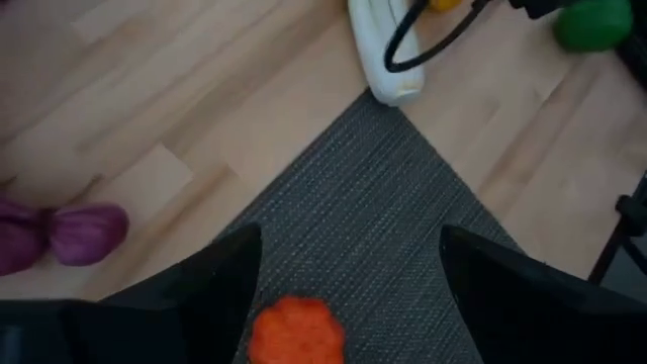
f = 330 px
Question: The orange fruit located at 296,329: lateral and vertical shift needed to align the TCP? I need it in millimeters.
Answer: Left 33 millimetres / down 134 millimetres.

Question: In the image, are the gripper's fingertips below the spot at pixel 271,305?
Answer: No.

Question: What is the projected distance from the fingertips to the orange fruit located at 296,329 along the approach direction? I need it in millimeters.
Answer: About 101 millimetres.

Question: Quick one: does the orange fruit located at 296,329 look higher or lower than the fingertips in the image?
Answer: Lower.

